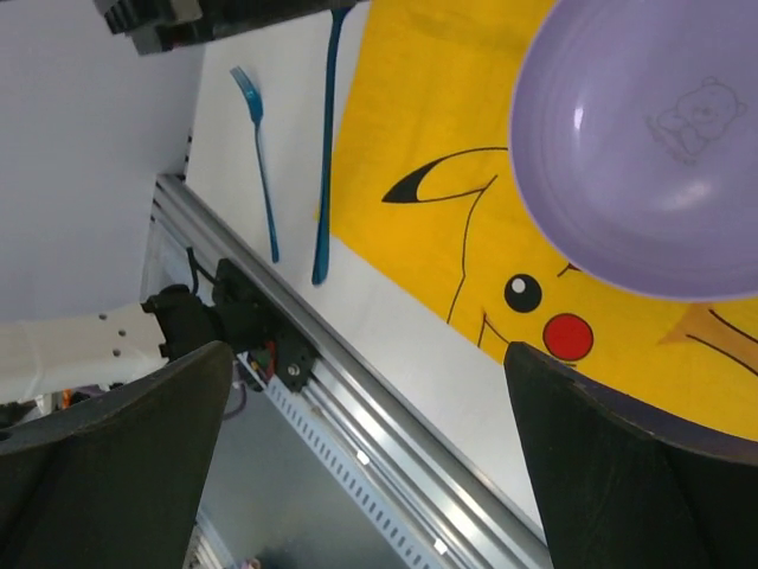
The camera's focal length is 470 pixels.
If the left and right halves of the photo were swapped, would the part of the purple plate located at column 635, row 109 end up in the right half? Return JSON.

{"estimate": "no"}

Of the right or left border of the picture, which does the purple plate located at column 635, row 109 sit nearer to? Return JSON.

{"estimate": "right"}

